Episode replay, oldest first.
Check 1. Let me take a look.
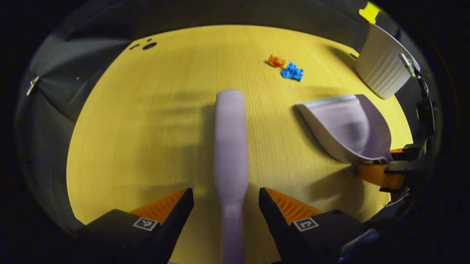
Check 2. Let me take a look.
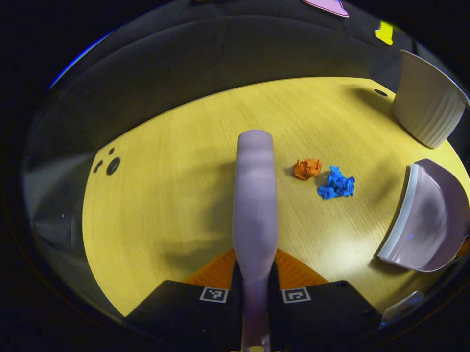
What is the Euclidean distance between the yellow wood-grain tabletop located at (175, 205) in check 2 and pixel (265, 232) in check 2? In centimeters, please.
The Euclidean distance from the yellow wood-grain tabletop located at (175, 205) in check 2 to pixel (265, 232) in check 2 measures 14.1 cm.
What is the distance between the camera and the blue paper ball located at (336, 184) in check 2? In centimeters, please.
In camera coordinates, the blue paper ball located at (336, 184) in check 2 has a depth of 16.1 cm.
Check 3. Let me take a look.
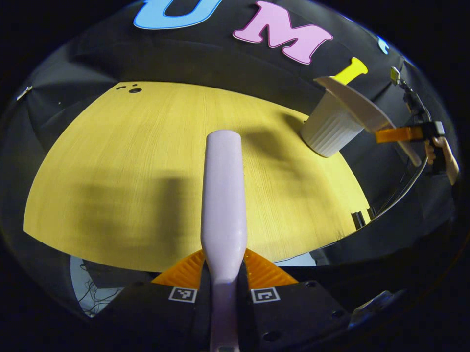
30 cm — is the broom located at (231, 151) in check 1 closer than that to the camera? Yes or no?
Yes
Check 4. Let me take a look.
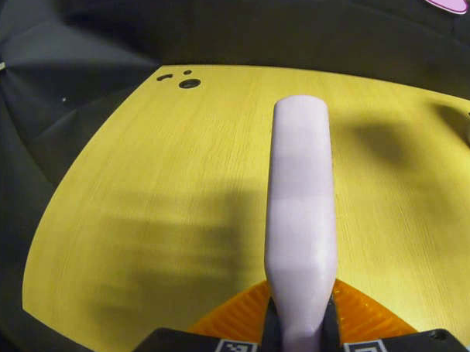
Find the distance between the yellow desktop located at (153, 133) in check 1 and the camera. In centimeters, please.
The z-distance from the camera to the yellow desktop located at (153, 133) in check 1 is 18.9 cm.
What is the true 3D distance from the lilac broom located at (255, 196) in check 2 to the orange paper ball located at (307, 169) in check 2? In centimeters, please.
Between the lilac broom located at (255, 196) in check 2 and the orange paper ball located at (307, 169) in check 2, the distance is 9.9 cm.
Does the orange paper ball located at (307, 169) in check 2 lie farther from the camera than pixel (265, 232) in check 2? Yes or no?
Yes
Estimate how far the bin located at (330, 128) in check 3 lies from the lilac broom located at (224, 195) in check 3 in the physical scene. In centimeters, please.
The actual distance between the lilac broom located at (224, 195) in check 3 and the bin located at (330, 128) in check 3 is close to 53.2 cm.
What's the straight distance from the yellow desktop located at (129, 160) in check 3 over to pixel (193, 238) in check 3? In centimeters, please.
Taking depth into account, the yellow desktop located at (129, 160) in check 3 and pixel (193, 238) in check 3 are 21.6 cm apart.
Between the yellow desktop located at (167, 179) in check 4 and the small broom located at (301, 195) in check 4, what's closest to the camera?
Measured from the camera, the closer of the yellow desktop located at (167, 179) in check 4 and the small broom located at (301, 195) in check 4 is the small broom.
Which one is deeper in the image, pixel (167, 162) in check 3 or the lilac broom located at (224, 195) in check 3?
Looking at the lilac broom located at (224, 195) in check 3 and pixel (167, 162) in check 3, the one further back is pixel (167, 162) in check 3.
